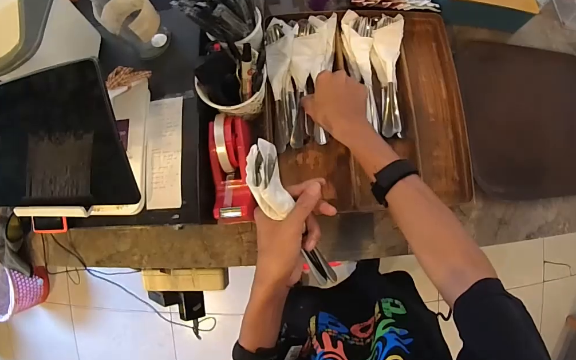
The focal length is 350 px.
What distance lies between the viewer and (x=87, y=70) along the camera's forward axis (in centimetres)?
25.4

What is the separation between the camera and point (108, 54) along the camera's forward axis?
538 millimetres

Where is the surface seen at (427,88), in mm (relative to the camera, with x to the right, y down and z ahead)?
(249, -167, 581)

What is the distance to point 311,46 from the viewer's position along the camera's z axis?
558 millimetres

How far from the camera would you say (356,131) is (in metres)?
0.45

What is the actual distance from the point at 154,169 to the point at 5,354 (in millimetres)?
2356

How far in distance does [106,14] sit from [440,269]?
537mm

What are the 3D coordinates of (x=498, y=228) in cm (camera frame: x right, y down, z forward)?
(37.7, 8.2, 54.6)

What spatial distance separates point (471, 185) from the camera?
1.737ft

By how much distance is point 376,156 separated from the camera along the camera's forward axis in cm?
41.3

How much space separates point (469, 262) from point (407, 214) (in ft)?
0.30

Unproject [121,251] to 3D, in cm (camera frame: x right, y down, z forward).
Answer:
(-30.7, 12.9, 58.5)

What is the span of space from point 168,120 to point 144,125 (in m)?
0.04

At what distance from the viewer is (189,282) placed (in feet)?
1.94

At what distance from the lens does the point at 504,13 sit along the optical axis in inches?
21.93

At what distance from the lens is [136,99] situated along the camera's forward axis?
48.7 centimetres

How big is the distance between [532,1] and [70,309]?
2.23m

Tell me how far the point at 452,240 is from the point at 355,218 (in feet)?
0.79
